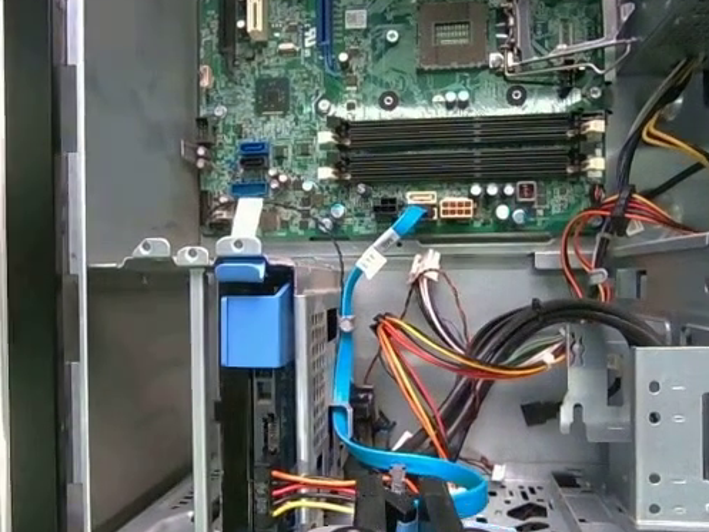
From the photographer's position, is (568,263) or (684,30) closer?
(684,30)

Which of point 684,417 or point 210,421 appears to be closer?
point 684,417

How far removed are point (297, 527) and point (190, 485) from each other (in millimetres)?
102

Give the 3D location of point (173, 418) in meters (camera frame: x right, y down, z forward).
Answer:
(-0.104, 0.088, 0.321)

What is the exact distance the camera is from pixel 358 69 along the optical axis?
34.7 cm

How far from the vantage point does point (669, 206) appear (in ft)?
1.071

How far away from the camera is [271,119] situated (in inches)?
13.95

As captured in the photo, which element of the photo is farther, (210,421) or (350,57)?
(350,57)

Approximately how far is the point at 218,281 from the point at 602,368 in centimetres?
19.5

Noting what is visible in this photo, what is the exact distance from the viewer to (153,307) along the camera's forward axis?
306 mm

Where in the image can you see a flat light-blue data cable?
[344,354]

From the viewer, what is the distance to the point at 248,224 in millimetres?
292

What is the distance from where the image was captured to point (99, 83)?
0.867 feet

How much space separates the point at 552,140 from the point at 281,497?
242mm

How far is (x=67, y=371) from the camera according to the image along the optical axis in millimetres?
205

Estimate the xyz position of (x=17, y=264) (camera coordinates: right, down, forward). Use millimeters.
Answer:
(-122, 0, 204)

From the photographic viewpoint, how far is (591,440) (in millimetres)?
282

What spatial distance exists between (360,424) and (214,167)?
18.2 cm
